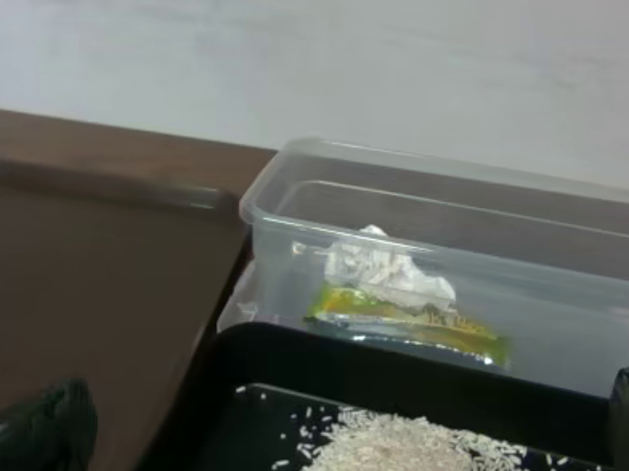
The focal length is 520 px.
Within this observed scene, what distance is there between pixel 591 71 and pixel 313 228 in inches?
14.83

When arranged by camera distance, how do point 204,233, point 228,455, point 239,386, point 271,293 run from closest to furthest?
point 228,455 → point 239,386 → point 271,293 → point 204,233

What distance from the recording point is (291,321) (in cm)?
35.4

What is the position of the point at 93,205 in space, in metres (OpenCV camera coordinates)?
(-0.199, -0.027, 0.479)

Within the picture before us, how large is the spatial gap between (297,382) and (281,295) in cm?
7.4

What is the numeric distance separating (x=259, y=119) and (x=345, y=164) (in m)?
0.265

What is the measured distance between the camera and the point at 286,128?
606mm

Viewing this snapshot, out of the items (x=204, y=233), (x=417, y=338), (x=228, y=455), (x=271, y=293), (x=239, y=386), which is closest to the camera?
(x=228, y=455)

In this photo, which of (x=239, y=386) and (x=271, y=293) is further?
(x=271, y=293)

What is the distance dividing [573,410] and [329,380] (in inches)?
5.22

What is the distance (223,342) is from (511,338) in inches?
7.82

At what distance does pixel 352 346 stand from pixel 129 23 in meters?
0.471

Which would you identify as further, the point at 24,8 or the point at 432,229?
the point at 24,8

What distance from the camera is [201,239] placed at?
448 millimetres

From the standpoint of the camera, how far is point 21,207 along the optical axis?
46.6 cm

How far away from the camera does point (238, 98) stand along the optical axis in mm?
599

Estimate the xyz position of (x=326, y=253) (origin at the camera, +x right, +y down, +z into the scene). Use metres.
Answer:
(0.008, 0.012, 0.343)

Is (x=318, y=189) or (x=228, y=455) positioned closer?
(x=228, y=455)

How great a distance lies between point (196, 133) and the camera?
2.071 ft

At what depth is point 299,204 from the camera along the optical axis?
0.376 meters

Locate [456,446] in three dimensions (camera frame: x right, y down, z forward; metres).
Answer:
(0.078, 0.116, 0.284)

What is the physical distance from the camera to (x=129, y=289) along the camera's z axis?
38.5 centimetres

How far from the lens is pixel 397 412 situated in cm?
30.1
